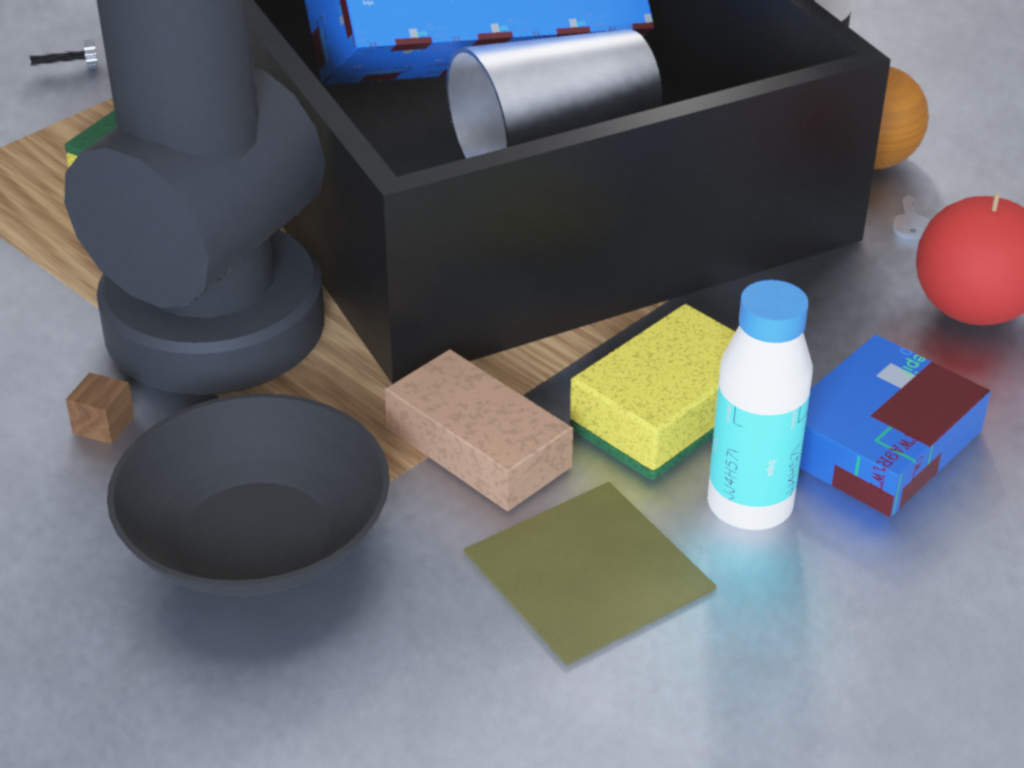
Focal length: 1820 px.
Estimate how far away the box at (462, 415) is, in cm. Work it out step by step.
Real span ≈ 9.2 cm
Edges: (406, 377), (553, 478)
Span in pixels = √((553 − 406)² + (478 − 377)²) = 178 px
Depth = focal length × real span / span in pixels = 1820 × 9.2 / 178 = 94.1 cm
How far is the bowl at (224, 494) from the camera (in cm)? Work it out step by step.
Real span ≈ 13.0 cm
Edges: (107, 494), (387, 494)
Span in pixels = 387 − 107 = 280 px
Depth = focal length × real span / span in pixels = 1820 × 13.0 / 280 = 84.5 cm
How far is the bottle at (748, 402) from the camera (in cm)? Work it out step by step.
Real span ≈ 4.1 cm
Edges: (717, 399), (806, 410)
Span in pixels = √((806 − 717)² + (410 − 399)²) = 90 px
Depth = focal length × real span / span in pixels = 1820 × 4.1 / 90 = 82.9 cm
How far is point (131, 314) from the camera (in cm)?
95.0
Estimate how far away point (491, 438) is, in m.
0.887
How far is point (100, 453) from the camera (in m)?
0.920
